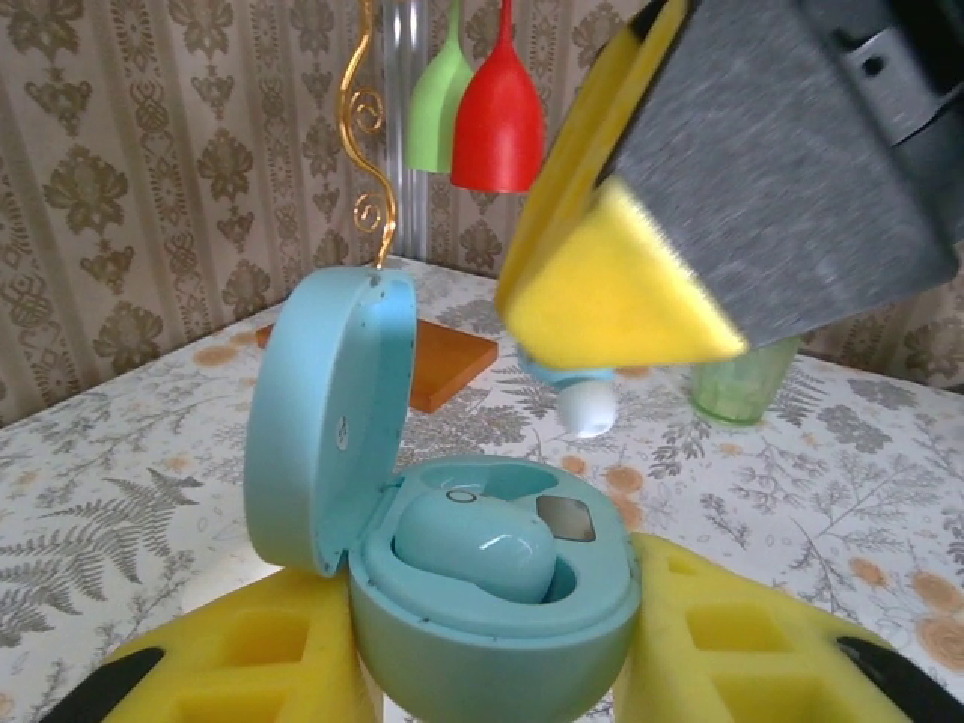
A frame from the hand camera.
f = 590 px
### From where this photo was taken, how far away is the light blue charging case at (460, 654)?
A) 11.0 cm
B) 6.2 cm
B)

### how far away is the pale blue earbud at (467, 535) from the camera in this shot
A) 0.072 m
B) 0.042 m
A)

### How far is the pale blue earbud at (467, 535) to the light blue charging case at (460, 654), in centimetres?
1.4 cm.

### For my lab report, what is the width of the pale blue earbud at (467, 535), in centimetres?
1.1 cm.

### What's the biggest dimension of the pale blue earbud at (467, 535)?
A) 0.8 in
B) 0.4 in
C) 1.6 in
A)

